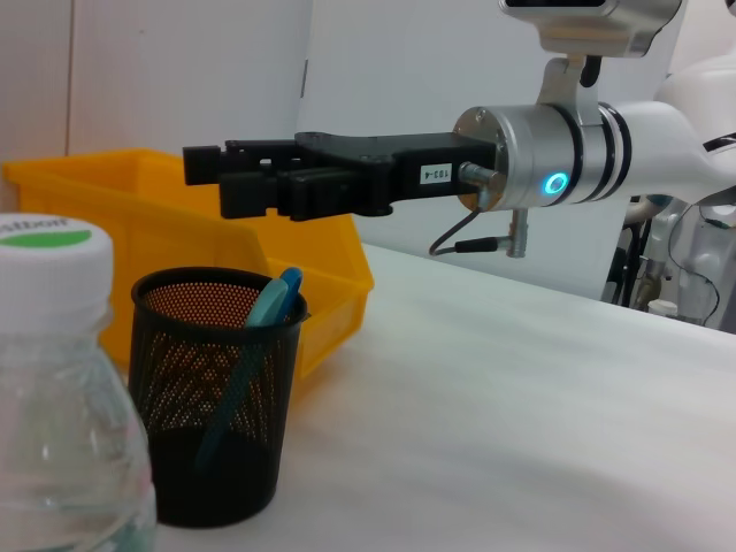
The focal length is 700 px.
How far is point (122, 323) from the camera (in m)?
0.458
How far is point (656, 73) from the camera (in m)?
0.736
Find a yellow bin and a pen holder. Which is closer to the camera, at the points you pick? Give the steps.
Yellow bin: at (162, 223), depth ≈ 42.2 cm
Pen holder: at (190, 338), depth ≈ 30.3 cm
Comparison: 30.3 < 42.2
Answer: pen holder
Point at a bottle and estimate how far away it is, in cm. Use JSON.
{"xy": [75, 466], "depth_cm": 15.3}
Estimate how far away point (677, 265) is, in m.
1.808
